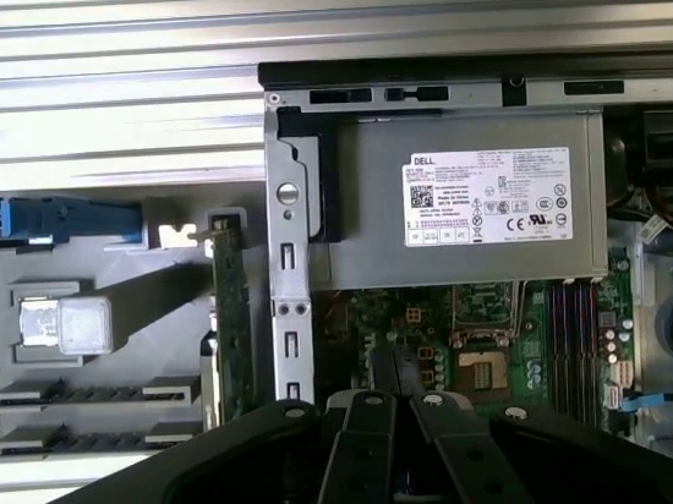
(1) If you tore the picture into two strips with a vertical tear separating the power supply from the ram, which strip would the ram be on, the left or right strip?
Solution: left
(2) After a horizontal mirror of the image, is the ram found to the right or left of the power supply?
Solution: right
